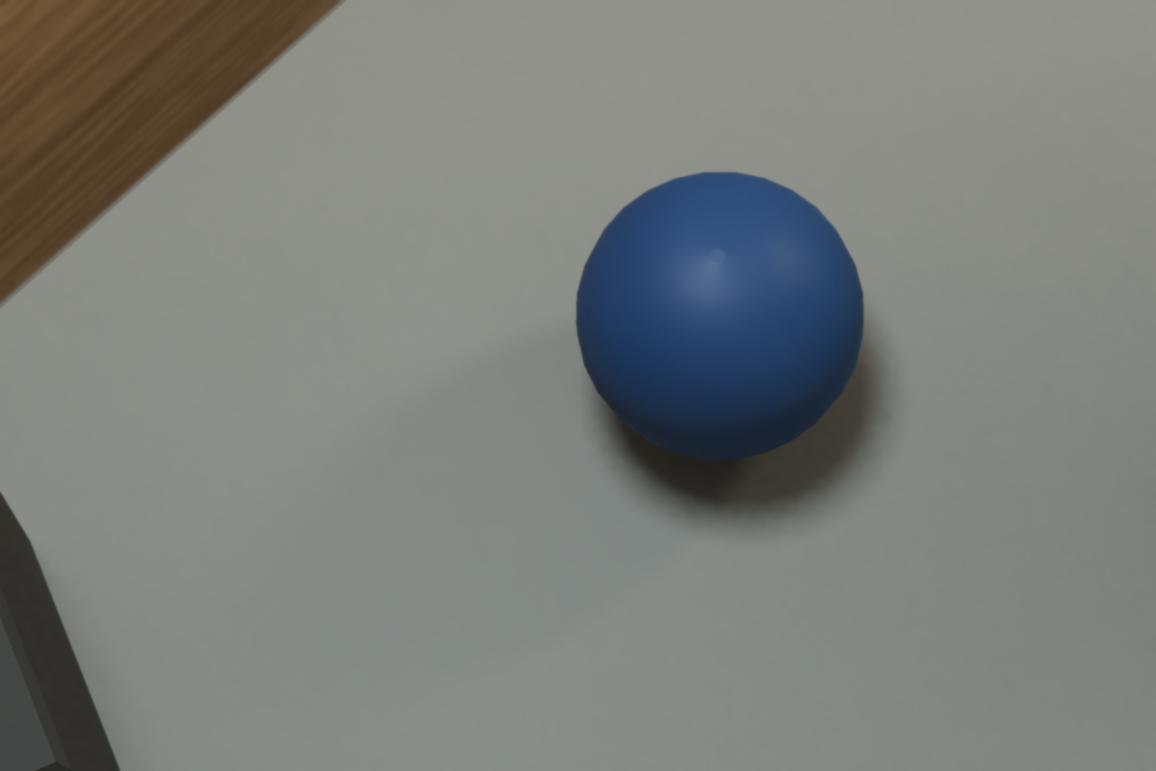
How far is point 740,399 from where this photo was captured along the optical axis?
0.747 meters

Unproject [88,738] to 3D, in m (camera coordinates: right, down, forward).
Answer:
(-0.105, 0.076, 0.717)

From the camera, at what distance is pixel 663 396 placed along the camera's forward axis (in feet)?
2.462

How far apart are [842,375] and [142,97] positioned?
643 millimetres

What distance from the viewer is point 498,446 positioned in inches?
31.52

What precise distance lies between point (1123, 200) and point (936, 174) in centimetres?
4.6

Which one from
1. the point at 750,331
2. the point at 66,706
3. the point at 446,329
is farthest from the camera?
the point at 446,329

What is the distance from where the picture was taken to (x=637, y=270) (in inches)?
29.48

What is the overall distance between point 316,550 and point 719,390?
11.1 cm

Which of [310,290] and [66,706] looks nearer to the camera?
[66,706]

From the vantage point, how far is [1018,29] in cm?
83.6

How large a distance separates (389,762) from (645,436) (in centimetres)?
9.6

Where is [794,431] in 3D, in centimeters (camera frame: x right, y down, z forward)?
(4.9, 1.0, 76.3)

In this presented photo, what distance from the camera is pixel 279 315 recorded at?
0.816 m

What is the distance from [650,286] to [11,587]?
0.160 m

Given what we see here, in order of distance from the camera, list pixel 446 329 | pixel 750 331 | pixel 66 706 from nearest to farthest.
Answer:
pixel 66 706
pixel 750 331
pixel 446 329

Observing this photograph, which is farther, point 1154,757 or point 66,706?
point 1154,757

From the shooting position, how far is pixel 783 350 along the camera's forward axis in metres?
0.745

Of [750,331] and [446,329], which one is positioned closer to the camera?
[750,331]

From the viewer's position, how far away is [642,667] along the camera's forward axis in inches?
30.63

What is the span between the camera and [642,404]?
755 mm

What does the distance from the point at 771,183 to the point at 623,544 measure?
0.093 meters

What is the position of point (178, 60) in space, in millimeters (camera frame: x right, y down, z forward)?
(-161, -131, 1350)
